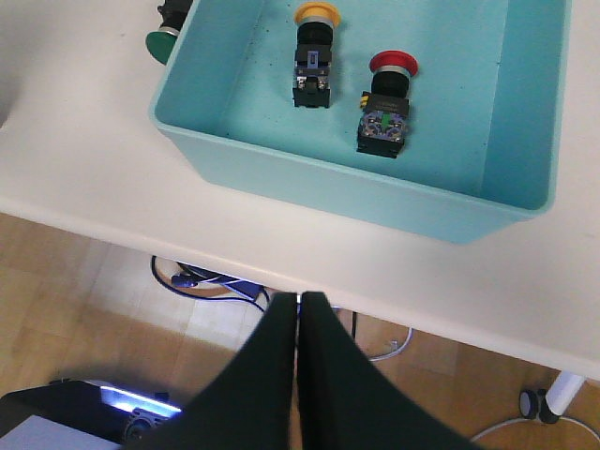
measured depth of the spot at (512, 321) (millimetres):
337
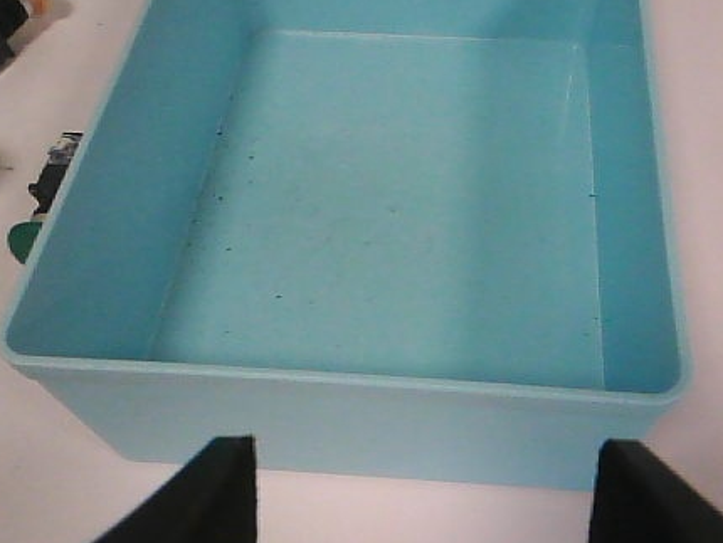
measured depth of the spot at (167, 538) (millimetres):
85
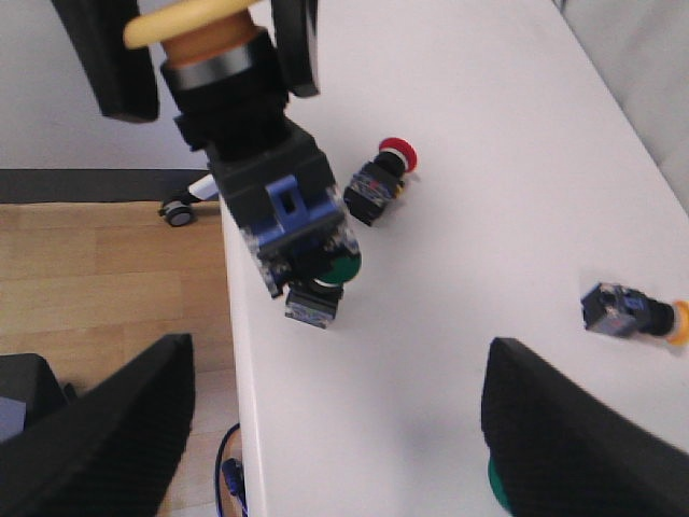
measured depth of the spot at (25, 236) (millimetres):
1141
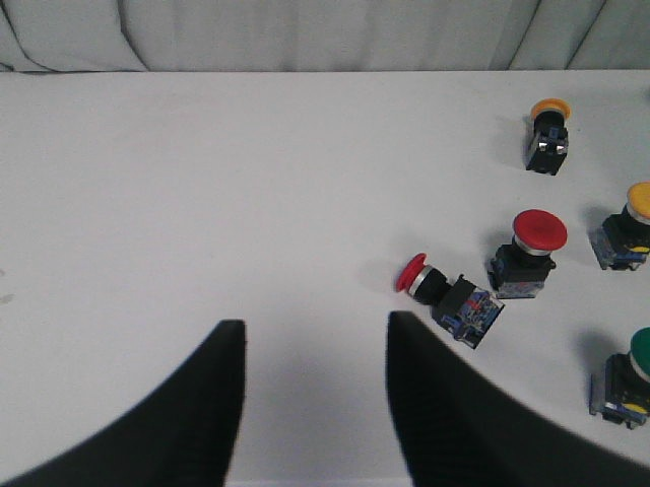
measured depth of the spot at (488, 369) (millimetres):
373
